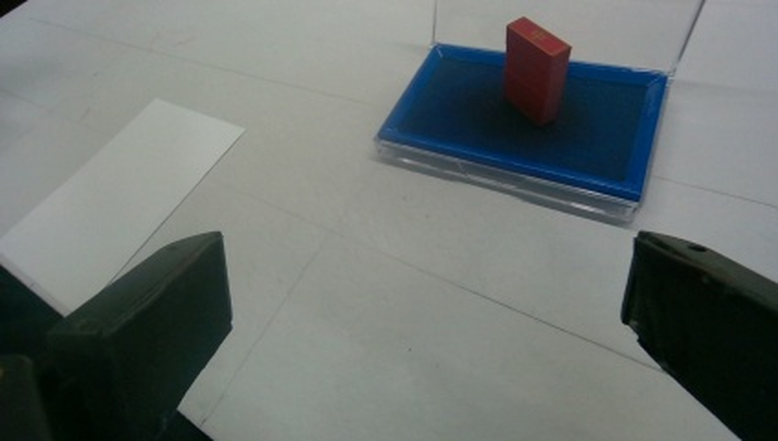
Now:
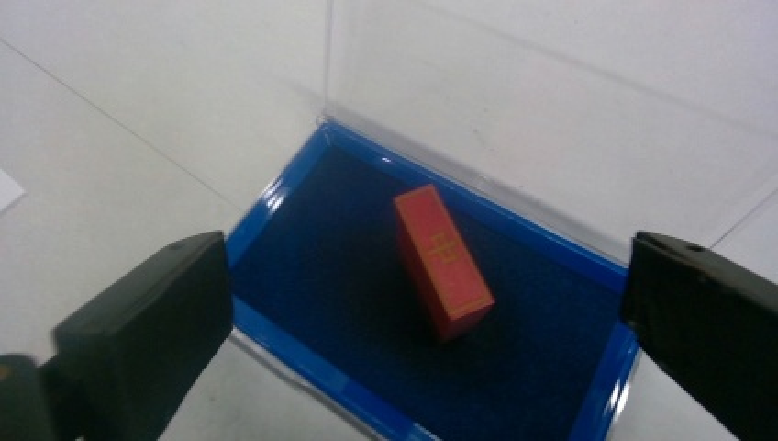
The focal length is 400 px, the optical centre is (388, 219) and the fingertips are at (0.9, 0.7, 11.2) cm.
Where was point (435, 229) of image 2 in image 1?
[532, 29]
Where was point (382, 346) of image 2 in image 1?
[505, 135]
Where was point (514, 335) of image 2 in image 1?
[583, 115]
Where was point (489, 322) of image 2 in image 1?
[566, 110]
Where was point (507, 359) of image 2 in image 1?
[583, 126]
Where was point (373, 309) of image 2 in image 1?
[493, 121]
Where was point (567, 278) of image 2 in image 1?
[607, 85]
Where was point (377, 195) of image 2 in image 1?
[478, 73]
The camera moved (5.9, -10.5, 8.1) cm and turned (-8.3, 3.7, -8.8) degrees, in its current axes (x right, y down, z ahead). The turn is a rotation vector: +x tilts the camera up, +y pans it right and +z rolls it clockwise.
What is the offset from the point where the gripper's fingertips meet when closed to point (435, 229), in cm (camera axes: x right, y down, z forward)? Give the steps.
In image 1: (532, 29)
Lens distortion: small
With the camera's turn undone = (532, 29) rotated by (8.3, -3.7, 8.8) degrees = (547, -17)
Disparity in y = -17 - 229 = -246 px
Pixels from centre = -17 - 219 = -236 px
Depth = (focal length × move down - pixels from centre × move ahead) / disparity = (400 × (-10.5) - (-236) × 8.1) / (-246) = (-4200 - (-1911.6)) / (-246) = -2288.4 / (-246) = 9.3 cm
Right of the camera = (x - centre x) × depth / focal length = (435 - 388) × 9.3 / 400 = 1.1 cm
Down from the camera = (y - centre y) × depth / focal length = (229 - 219) × 9.3 / 400 = 0.2 cm
Offset = (right, down, depth) - fingertips = (1.1, 0.2, 9.3) - (0.9, 0.7, 11.2) = (0.2, -0.5, -1.9) cm
Is that point where the fingertips would close? maybe
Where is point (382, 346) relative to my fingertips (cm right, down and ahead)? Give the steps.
In image 1: (505, 135)
Lens distortion: small
With the camera's turn undone = (505, 135) rotated by (8.3, -3.7, 8.8) degrees = (498, 92)
Disparity in y = 92 - 346 = -254 px
Pixels from centre = 92 - 219 = -127 px
Depth = (focal length × move down - pixels from centre × move ahead) / disparity = (400 × (-10.5) - (-127) × 8.1) / (-254) = (-4200 - (-1028.7)) / (-254) = -3171.3 / (-254) = 12.5 cm
Right of the camera = (x - centre x) × depth / focal length = (382 - 388) × 12.5 / 400 = -0.2 cm
Down from the camera = (y - centre y) × depth / focal length = (346 - 219) × 12.5 / 400 = 4.0 cm
Offset = (right, down, depth) - fingertips = (-0.2, 4.0, 12.5) - (0.9, 0.7, 11.2) = (-1.1, 3.3, 1.3) cm
Is that point where the fingertips would close? no
